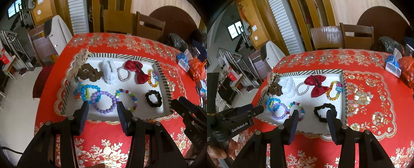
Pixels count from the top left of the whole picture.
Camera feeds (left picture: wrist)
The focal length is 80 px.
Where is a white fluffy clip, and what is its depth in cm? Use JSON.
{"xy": [110, 72], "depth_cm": 21.9}
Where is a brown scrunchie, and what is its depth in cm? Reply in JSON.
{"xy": [90, 73], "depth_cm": 24.8}
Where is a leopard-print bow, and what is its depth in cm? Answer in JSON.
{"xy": [79, 64], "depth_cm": 23.2}
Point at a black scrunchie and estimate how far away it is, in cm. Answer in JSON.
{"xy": [159, 98], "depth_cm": 21.5}
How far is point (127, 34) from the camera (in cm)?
80.1
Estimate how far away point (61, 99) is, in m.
0.229
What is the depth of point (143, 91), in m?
0.240
